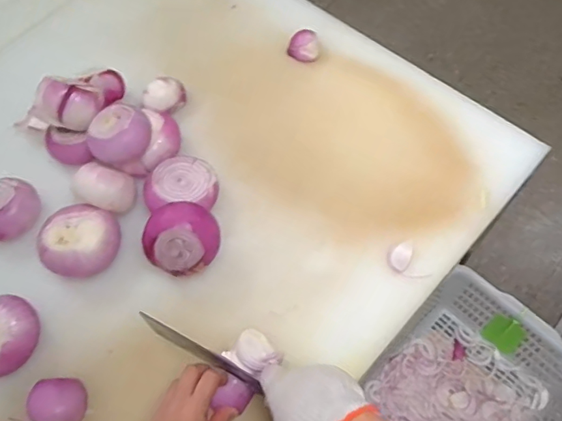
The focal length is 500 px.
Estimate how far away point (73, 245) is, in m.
0.629
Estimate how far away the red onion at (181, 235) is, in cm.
63.5
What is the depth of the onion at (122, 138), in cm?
68.1
